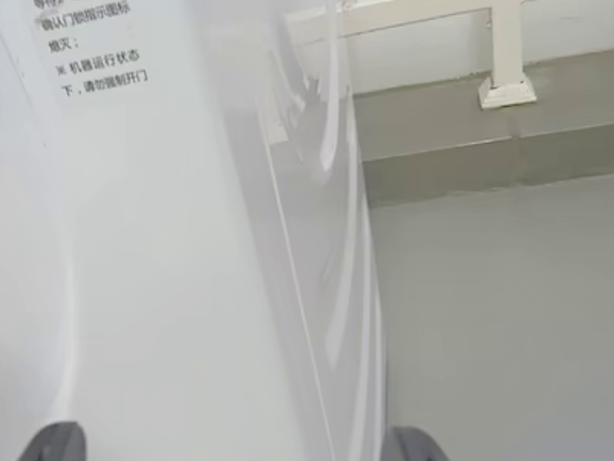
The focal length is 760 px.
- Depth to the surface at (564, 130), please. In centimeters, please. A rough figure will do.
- 96 cm
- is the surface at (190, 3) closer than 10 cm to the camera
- no
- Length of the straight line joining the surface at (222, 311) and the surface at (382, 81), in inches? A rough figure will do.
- 34 in
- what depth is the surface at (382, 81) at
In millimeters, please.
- 1091 mm
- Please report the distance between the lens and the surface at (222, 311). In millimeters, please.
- 267 mm
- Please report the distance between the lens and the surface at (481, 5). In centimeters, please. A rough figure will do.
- 96 cm
